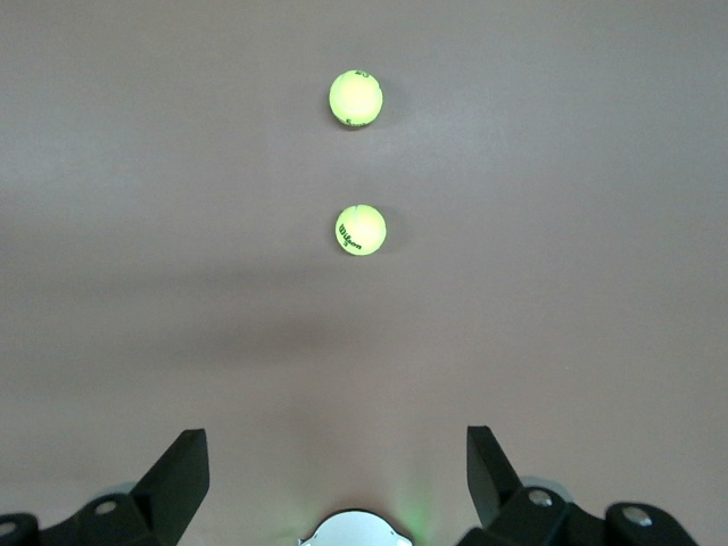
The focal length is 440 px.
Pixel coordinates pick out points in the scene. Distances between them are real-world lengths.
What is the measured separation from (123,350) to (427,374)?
0.463 m

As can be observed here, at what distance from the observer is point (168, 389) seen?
2.218ft

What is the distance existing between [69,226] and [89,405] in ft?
0.914

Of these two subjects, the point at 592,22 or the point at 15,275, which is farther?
the point at 15,275

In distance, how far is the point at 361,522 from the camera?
701mm

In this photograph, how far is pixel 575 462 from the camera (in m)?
0.701

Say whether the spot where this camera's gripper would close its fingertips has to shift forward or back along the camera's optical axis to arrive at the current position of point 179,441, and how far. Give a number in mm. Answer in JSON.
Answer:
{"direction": "back", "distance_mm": 26}

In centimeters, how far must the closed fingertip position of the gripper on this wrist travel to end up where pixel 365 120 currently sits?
47.3

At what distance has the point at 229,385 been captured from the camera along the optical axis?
2.212 ft

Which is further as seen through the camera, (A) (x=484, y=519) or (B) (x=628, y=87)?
(B) (x=628, y=87)

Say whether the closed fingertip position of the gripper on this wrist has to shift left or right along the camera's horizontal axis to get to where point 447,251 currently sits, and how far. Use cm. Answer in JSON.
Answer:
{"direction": "right", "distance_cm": 12.7}

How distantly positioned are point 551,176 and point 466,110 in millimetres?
150

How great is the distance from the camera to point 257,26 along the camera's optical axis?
575 mm

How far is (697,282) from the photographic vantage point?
2.110 feet

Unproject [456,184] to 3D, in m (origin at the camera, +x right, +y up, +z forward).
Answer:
(0.126, 0.126, 0.616)

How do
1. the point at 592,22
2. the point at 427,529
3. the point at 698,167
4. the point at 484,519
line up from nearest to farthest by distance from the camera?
the point at 484,519 < the point at 592,22 < the point at 698,167 < the point at 427,529

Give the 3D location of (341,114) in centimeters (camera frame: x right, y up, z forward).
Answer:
(-3.1, 20.3, 55.5)

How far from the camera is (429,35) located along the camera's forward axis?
0.578 metres

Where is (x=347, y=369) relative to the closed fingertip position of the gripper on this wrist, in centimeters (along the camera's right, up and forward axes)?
(-1.8, -8.4, 50.6)

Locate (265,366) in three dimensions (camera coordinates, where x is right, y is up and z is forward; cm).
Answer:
(-15.3, -14.0, 66.9)

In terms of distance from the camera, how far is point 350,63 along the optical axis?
0.585 meters

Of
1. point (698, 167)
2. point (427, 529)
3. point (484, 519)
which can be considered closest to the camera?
point (484, 519)

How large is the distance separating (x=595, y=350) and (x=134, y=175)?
72.0cm

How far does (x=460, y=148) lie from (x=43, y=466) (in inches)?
32.06

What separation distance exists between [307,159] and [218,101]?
0.141 m

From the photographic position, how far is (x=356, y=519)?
70.4cm

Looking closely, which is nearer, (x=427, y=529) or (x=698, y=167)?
(x=698, y=167)
